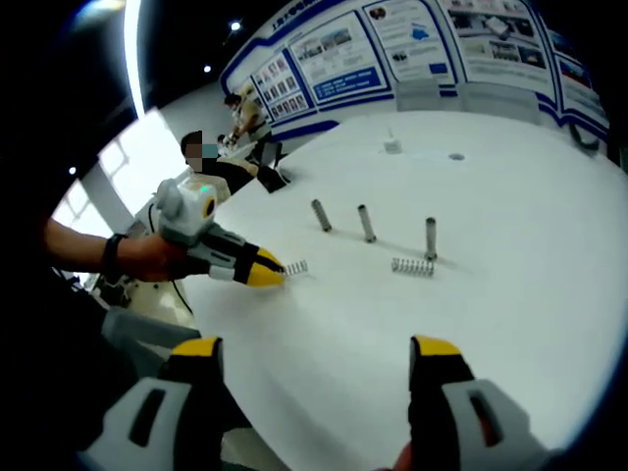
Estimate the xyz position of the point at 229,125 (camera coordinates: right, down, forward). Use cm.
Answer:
(-194.1, -259.7, 370.3)

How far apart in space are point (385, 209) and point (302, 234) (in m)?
0.148

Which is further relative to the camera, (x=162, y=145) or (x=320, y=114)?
(x=162, y=145)

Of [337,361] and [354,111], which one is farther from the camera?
[354,111]

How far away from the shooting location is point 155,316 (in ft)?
5.473

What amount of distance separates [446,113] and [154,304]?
3110 mm

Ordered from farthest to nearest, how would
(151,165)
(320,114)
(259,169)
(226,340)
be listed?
(151,165), (320,114), (259,169), (226,340)

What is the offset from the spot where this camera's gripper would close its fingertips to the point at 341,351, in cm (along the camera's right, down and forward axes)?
(2.1, 4.8, 6.2)

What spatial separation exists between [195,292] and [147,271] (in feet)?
0.533

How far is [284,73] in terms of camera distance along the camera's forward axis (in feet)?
7.301

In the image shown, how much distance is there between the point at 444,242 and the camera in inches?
9.13

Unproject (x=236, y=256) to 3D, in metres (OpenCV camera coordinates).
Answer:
(-0.113, 0.019, 0.274)

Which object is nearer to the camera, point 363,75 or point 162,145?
point 363,75

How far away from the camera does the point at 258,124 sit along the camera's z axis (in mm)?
2077

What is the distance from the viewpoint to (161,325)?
0.766 ft

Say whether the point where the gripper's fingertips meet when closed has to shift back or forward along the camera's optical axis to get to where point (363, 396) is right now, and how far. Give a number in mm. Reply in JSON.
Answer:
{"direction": "forward", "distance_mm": 19}

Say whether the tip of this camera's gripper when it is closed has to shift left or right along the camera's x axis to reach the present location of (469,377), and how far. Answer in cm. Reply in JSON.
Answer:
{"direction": "right", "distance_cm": 6.4}

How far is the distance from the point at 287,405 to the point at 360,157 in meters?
0.564

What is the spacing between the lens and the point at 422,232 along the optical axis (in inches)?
10.23

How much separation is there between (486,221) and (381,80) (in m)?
2.228

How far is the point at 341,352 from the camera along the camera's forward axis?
187mm

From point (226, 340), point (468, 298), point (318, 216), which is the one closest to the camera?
point (468, 298)

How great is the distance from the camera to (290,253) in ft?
1.096

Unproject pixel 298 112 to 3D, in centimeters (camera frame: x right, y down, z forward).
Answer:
(-28.7, -201.6, 271.5)

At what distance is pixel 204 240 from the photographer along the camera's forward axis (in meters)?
0.249

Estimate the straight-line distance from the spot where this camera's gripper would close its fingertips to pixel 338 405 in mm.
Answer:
91

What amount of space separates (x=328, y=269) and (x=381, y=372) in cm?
15.4
